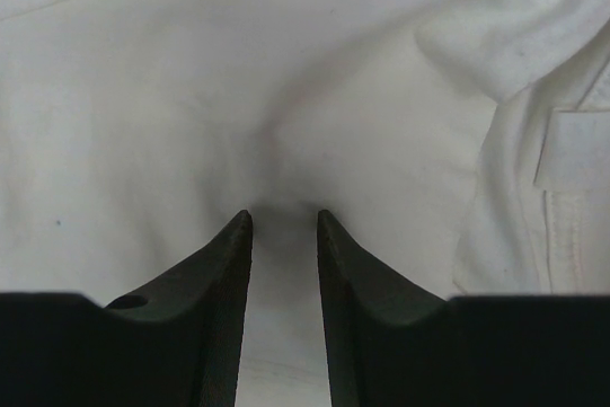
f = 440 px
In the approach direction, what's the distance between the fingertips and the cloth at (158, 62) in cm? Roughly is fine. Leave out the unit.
3

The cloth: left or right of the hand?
left

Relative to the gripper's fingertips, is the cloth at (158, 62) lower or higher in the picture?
higher

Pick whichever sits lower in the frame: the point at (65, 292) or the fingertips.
the point at (65, 292)

